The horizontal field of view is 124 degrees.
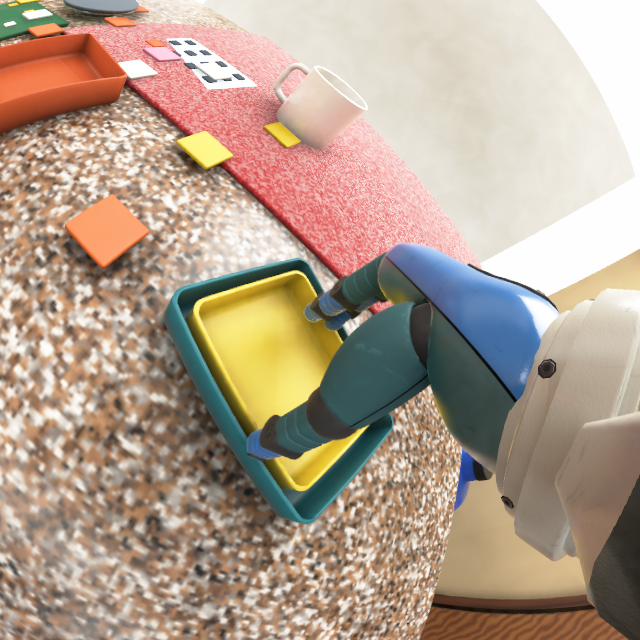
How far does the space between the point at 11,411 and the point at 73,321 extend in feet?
0.214

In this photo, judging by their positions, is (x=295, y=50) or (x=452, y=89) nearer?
(x=452, y=89)

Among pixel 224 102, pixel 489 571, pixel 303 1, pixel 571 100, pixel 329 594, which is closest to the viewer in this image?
pixel 329 594

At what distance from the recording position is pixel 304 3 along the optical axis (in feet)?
5.820

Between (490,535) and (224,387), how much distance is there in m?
1.344

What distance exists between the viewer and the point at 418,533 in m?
0.237

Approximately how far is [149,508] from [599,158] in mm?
3906

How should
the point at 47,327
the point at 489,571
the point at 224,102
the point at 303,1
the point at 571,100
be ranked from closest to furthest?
the point at 47,327 < the point at 224,102 < the point at 489,571 < the point at 571,100 < the point at 303,1

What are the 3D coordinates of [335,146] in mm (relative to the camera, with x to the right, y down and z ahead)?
(26, -290, 434)

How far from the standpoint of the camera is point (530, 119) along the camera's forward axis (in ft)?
6.280

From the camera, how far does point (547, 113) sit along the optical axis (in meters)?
1.781

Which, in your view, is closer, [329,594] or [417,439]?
[329,594]

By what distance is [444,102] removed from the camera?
85.83 inches

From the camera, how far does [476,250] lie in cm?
314.4

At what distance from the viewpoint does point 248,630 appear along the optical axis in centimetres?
11.0

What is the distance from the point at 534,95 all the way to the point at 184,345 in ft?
11.350

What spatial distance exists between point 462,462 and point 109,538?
1.030m

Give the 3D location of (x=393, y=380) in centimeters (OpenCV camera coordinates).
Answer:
(2.2, 1.8, 8.4)

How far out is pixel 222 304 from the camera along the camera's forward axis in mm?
189

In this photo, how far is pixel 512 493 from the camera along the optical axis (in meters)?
0.044

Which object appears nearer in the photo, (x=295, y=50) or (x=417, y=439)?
(x=417, y=439)

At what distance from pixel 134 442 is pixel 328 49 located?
3.481 metres

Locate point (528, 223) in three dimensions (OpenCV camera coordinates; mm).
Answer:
(2370, -1097, 2649)
